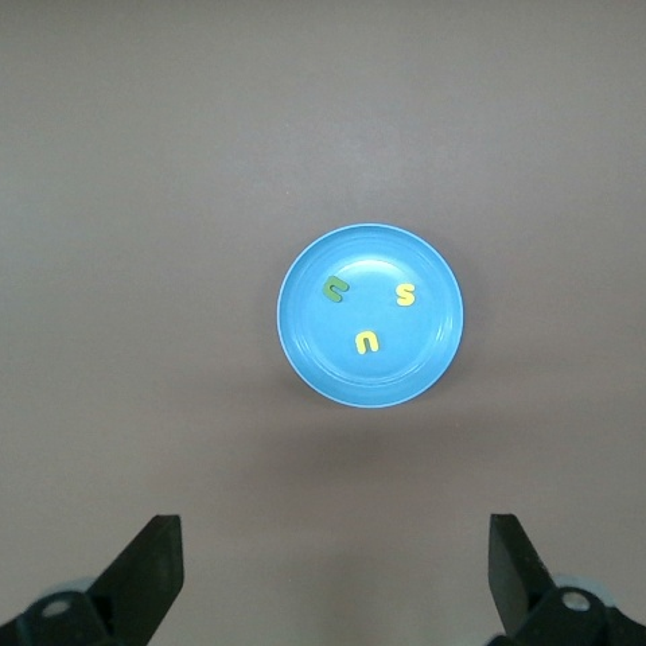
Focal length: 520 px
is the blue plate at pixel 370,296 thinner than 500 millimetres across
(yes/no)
yes
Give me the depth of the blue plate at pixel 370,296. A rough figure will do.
57 centimetres
